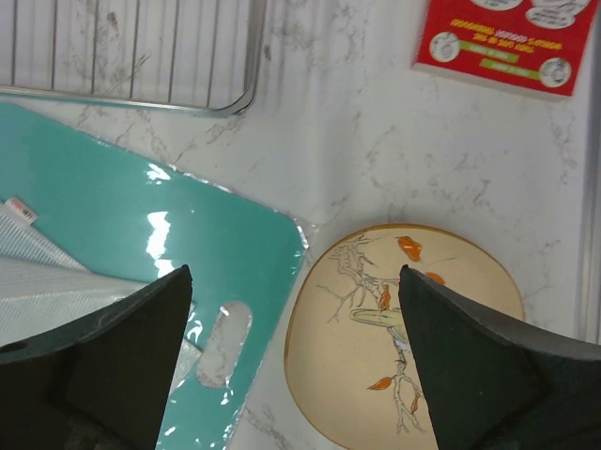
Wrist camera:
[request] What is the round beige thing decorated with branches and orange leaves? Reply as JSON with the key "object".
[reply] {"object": "plate"}
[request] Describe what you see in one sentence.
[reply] My two dark gripper fingers are above a white marbled surface holding a teal cutting board with a pale cloth on it, a beige plate with a branch design, a metal wire rack and a red item with printing on it.
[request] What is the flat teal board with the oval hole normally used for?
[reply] Chopping food on
[request] Compare pixel (x=482, y=117) with pixel (x=476, y=436): which one is closer to the camera?
[reply] pixel (x=476, y=436)
[request] Tell me the distance from the camera to pixel (x=307, y=326). (Unit: m) Number only.
[reply] 0.306
[request] What distance is the spot at (x=499, y=37) from the camera at (m)? Number only.
[reply] 0.289
